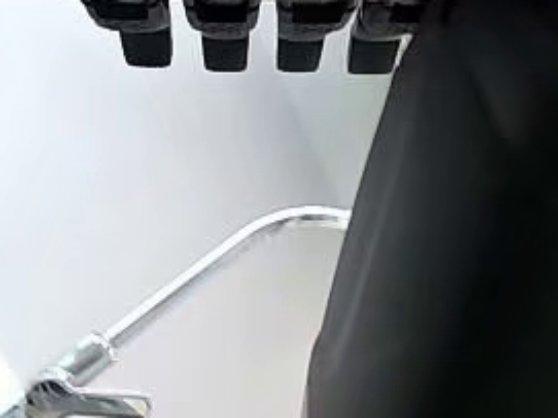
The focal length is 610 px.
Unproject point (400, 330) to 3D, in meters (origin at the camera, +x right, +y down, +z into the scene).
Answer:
(0.012, 0.011, 0.062)

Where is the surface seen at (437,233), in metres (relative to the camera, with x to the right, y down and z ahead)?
(0.014, 0.002, 0.056)

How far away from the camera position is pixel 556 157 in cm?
4.8

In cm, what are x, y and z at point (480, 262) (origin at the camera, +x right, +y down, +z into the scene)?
(1.7, 0.4, 5.3)

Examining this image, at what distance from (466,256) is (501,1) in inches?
0.84

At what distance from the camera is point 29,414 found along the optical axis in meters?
0.607

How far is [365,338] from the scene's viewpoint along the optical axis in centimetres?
6.7

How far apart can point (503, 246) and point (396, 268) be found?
0.012 meters

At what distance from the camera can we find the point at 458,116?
53 mm

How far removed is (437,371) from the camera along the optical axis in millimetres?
58

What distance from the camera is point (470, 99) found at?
0.052 m

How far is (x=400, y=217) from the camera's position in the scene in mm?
61

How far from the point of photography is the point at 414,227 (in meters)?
0.059

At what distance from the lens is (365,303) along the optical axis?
0.221ft
